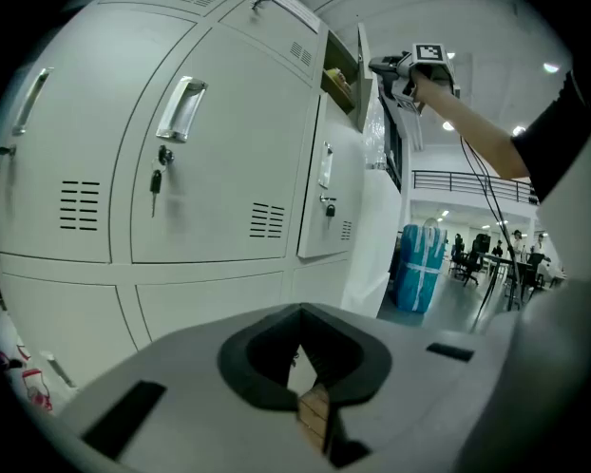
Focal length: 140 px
What is the direct line distance between the spot at pixel 247,172 and the spot at pixel 416,285? Use cm. Round it.
Answer: 169 cm.
How far would I have to move to get from the spot at pixel 407,150 to the spot at pixel 184,146 in a straight line? Use cm. Round it.
Answer: 654 cm.
Of the spot at pixel 247,172 and the spot at pixel 416,285, which has the smaller depth?
Answer: The spot at pixel 247,172.
depth of the spot at pixel 344,199
Use cm. Round it.
Answer: 40 cm.
Depth of the spot at pixel 184,146 from the viewer? Use cm. Round it.
Answer: 14 cm.
What depth would a depth sensor at the camera report for the spot at pixel 198,301? Use cm. Round it.
Answer: 19 cm.
Depth of the spot at pixel 377,289 from the viewer? Use cm. Round it.
Answer: 65 cm.
Estimate depth: the spot at pixel 407,150. Use cm. Round it.
Answer: 399 cm.
